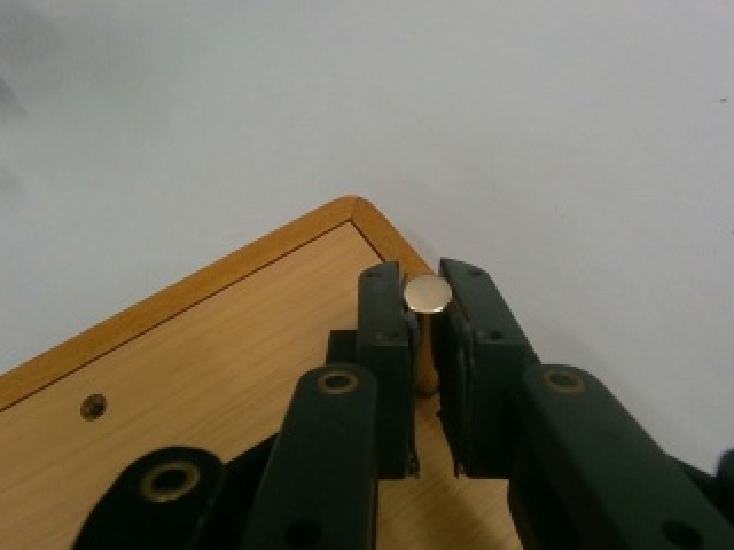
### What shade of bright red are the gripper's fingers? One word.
Black

### Find the depth of the spot at column 200, row 223. Measure in millimeters. Roughly is fine. Format: JSON
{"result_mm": 170}

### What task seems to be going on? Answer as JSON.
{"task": "holding a small metal pin above a wooden board, possibly to insert it"}

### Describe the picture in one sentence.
A black gripper holds a small, shiny round-topped metal piece over the corner of a wooden board on a pale surface.

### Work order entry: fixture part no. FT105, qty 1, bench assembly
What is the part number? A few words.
Part no. FT105

### What's the camera's distance to the wooden board @ column 180, row 388 in millimeters? Roughly is fine. Format: JSON
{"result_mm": 116}

### From the camera, how far is the peg @ column 425, row 301 in millimeters? Roughly is fine. Format: JSON
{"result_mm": 88}

